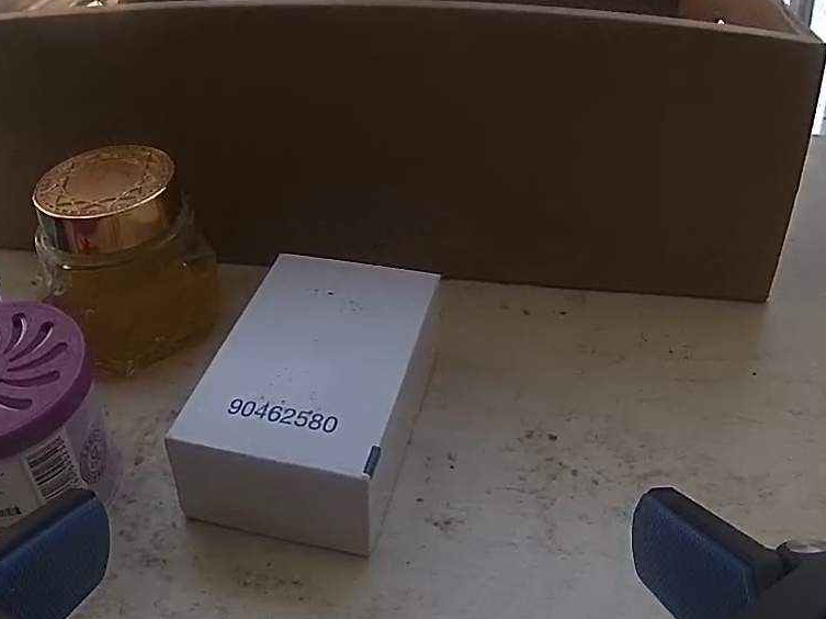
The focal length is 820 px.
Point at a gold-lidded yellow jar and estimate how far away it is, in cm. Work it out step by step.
Position in the image: (126, 261)
Edges: (46, 289), (195, 224)
Size in the image = √((195 − 46)² + (289 − 224)²) = 163 px
Real size ≈ 6.0 cm
Distance = focal length × real size / size in the image = 820 × 6.0 / 163 = 30.2 cm
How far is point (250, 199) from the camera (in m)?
0.334
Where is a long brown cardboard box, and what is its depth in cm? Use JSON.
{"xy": [467, 88], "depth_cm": 29.0}
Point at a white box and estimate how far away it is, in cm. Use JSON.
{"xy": [291, 435], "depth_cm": 22.4}
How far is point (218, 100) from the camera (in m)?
0.307
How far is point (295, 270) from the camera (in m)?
0.289
